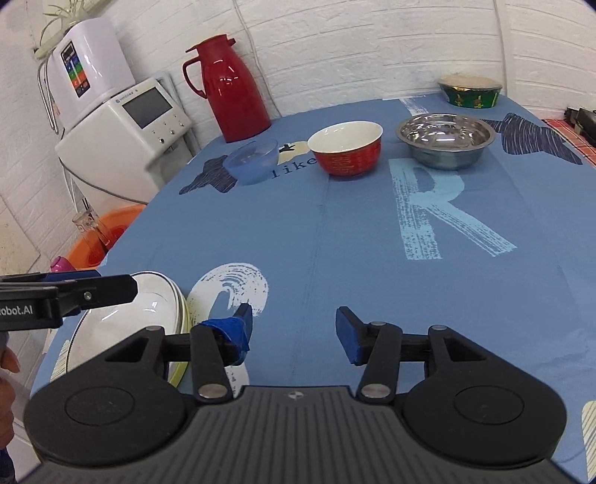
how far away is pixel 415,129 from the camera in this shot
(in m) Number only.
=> 0.366
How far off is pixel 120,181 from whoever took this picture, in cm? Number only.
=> 71.6
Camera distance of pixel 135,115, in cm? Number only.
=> 60.2
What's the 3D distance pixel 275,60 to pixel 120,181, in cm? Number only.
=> 57.4
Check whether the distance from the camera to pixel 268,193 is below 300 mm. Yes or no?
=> no
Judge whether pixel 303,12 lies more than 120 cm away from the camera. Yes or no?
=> no
